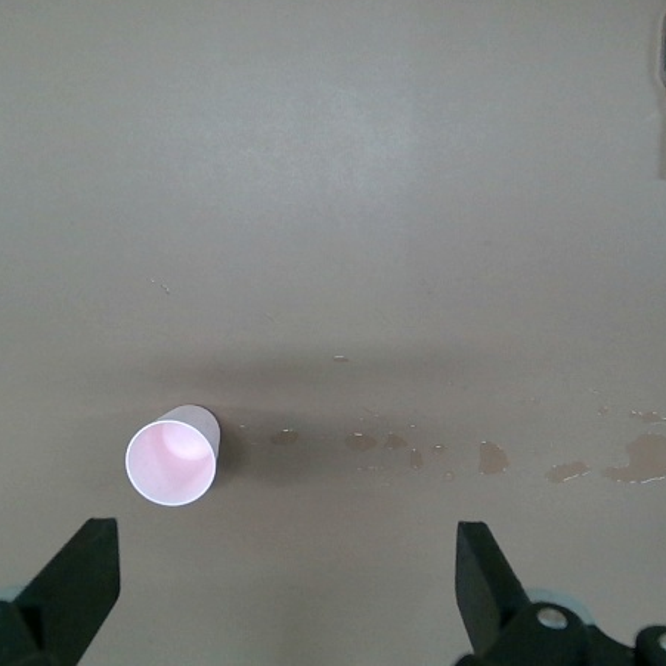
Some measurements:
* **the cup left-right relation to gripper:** Left
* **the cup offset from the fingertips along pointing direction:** 15.4 in
